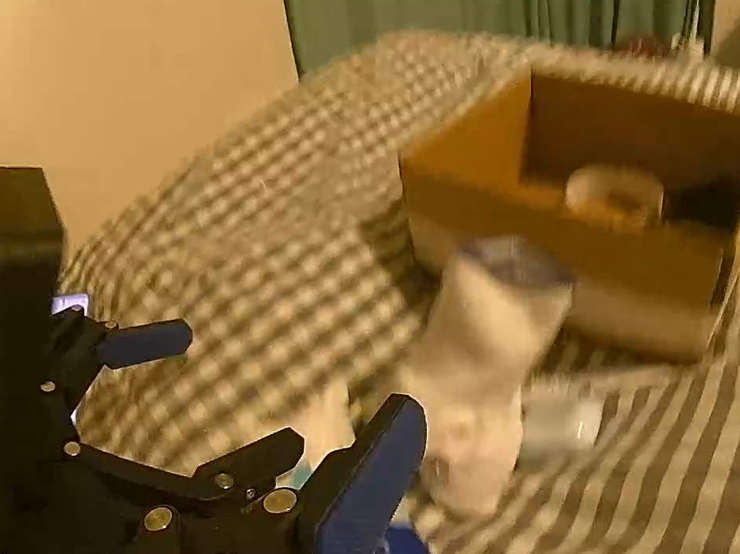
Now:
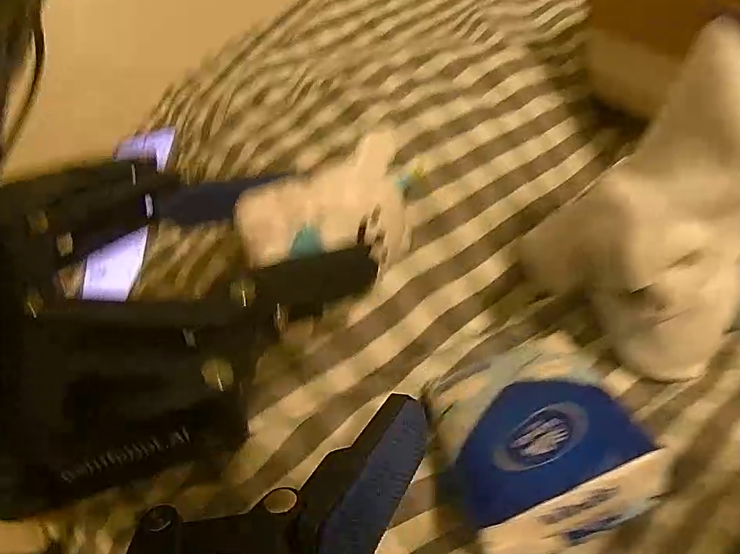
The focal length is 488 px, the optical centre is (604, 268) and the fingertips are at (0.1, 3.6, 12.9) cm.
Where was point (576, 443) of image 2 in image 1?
out of view
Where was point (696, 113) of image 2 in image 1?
[449, 330]
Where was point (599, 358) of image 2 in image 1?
[419, 500]
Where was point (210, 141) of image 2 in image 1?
[119, 314]
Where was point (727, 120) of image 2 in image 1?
[471, 332]
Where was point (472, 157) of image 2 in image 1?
[318, 344]
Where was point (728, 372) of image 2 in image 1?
[510, 506]
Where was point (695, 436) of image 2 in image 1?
out of view
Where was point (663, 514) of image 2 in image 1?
out of view
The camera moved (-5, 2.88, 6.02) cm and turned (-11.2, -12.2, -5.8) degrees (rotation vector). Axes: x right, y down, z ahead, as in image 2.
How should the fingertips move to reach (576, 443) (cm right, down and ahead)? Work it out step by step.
Match in image 1: out of view, so can't triangulate
Depth by eye ≈ 11.7 cm
Right of the camera ≈ -0.7 cm
Down from the camera ≈ 4.4 cm
Offset = (right, down, depth) - fingertips = (-0.7, 4.4, 11.7) - (0.1, 3.6, 12.9) = (-0.8, 0.8, -1.2) cm
Between the fingers? yes
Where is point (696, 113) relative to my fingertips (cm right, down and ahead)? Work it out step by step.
Match in image 1: (449, 330)
Lens distortion: too large to triangulate
Depth by eye ≈ 14.3 cm
Right of the camera ≈ 2.8 cm
Down from the camera ≈ -4.8 cm
Offset = (right, down, depth) - fingertips = (2.8, -4.8, 14.3) - (0.1, 3.6, 12.9) = (2.7, -8.4, 1.4) cm
Between the fingers? no
